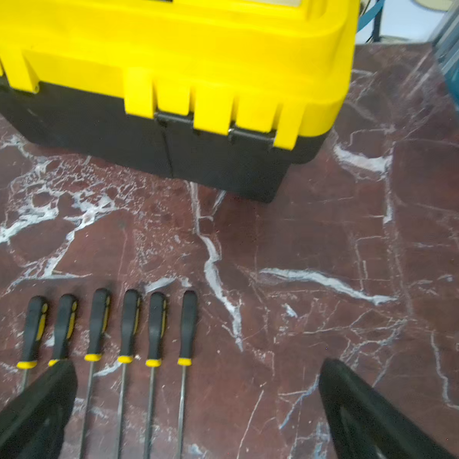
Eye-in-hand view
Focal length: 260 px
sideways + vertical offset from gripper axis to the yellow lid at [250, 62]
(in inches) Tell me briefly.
Move 1.2 inches to the right and 3.9 inches up.
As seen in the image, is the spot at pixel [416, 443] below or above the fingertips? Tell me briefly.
The spot at pixel [416, 443] appears below the fingertips in the image.
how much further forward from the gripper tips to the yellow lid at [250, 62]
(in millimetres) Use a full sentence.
Moving straight along its axis, the tool tip reaches the level of the yellow lid at [250, 62] after 110 millimetres.
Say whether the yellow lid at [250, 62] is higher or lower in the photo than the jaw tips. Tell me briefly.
In the photo, the yellow lid at [250, 62] appears higher than the jaw tips.
